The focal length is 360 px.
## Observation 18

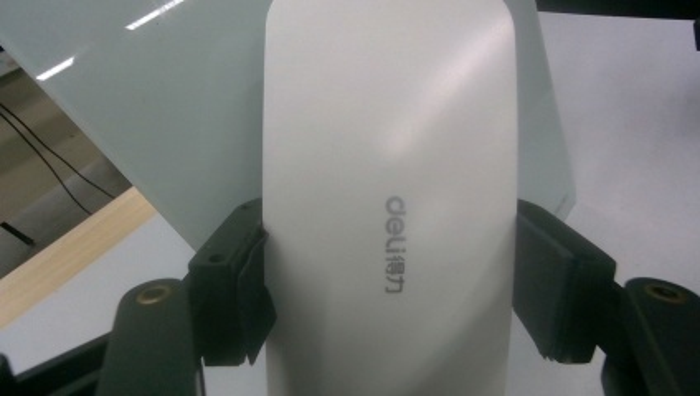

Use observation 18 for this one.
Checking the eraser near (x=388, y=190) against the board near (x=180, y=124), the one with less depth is the eraser.
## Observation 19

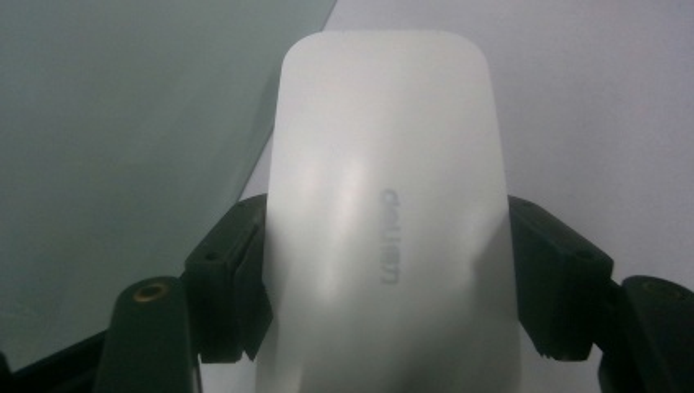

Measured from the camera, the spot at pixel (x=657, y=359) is 5.1cm away.
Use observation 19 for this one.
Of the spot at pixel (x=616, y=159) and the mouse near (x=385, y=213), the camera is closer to the mouse near (x=385, y=213).
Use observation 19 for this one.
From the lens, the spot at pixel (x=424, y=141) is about 8.5cm away.
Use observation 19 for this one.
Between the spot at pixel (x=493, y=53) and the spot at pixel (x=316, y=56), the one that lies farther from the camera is the spot at pixel (x=493, y=53).
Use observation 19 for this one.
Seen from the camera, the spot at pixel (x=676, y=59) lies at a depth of 13.3cm.
